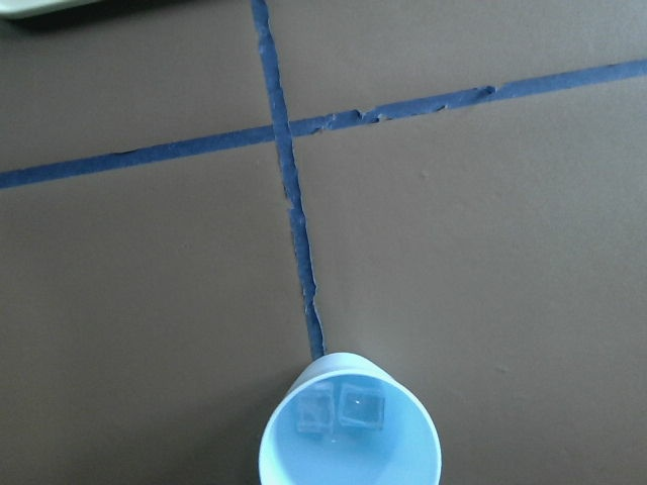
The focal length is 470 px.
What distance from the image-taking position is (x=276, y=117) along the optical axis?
0.28 meters

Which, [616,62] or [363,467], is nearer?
[363,467]

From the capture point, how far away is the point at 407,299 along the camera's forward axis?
0.920ft

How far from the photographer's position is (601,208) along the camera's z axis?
0.920ft

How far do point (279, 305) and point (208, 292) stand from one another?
0.142ft

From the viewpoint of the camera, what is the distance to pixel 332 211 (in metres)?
0.28

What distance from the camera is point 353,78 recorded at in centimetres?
28.2

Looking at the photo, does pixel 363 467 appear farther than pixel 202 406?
No

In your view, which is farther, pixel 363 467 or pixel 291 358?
pixel 291 358

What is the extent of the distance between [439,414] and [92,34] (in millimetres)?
310

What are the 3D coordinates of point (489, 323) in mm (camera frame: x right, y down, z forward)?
(99, 50, 280)

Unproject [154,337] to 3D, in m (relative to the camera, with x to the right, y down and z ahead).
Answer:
(-0.103, 0.058, 0.281)

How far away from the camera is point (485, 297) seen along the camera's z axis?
0.28m

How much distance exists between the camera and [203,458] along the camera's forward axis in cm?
28.0

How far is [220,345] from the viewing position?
28.1cm

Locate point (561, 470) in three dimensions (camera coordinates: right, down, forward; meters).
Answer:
(0.142, 0.138, 0.279)

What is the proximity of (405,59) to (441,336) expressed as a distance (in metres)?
0.17

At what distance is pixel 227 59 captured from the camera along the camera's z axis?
0.28 metres

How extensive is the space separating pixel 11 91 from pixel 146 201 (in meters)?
0.11

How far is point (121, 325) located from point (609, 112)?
320mm

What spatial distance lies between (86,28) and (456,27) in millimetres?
224
